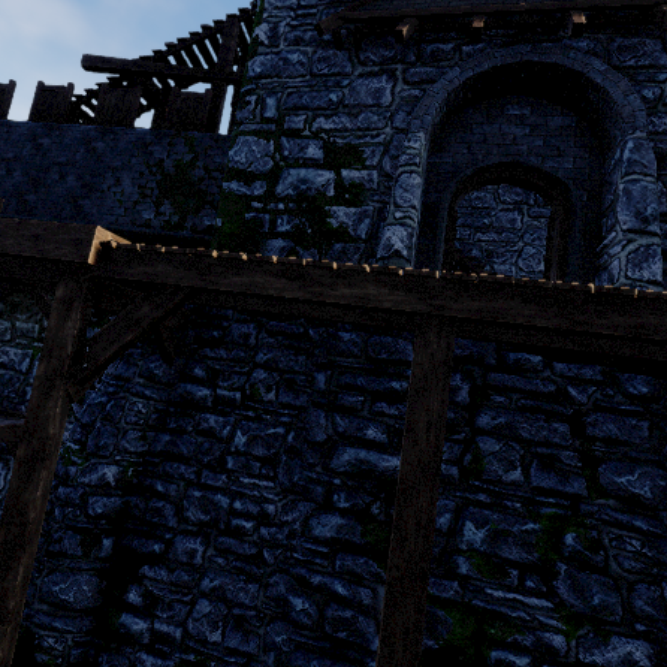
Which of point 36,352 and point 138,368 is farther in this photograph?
point 36,352

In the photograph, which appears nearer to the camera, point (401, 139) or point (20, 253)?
point (20, 253)

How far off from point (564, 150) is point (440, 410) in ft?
19.6

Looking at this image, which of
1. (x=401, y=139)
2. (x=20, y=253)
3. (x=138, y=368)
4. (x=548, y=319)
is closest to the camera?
(x=548, y=319)

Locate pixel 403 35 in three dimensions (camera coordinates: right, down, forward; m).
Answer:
(1.04, -4.53, 6.98)

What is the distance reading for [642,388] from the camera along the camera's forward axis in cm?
639

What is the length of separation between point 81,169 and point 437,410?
10695 millimetres

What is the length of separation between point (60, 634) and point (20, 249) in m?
4.94

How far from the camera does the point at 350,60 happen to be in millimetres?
8035

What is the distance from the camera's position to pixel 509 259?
49.1 feet

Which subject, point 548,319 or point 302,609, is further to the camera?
point 302,609

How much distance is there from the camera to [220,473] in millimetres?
6860

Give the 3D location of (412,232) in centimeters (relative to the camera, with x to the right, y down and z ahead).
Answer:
(119, -158, 733)

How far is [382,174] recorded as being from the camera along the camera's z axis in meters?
7.68

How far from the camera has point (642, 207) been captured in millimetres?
6698

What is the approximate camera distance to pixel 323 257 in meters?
7.71

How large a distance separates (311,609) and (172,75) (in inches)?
508

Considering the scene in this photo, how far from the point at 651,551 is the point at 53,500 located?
7.64 metres

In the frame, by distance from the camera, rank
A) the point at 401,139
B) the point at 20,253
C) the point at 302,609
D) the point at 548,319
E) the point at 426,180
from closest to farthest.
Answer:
the point at 548,319, the point at 20,253, the point at 302,609, the point at 401,139, the point at 426,180

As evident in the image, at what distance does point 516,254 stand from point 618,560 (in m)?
10.6

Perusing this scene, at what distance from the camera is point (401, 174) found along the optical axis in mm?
7407

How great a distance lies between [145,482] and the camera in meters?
6.90

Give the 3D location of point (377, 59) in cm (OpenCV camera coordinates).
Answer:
(75, -474, 794)
